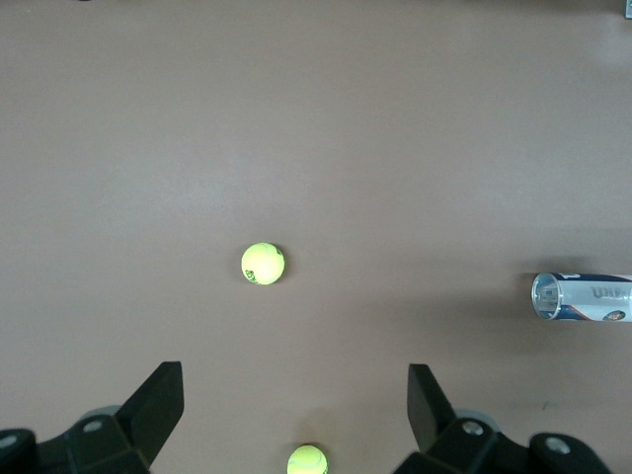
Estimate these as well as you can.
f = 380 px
Centering the tool tip on the tennis ball at column 262, row 261 calls for a sideways translation of 3 inches to the left.
The along-axis distance from the fingertips to the tennis ball at column 262, row 261 works out to 17 inches.
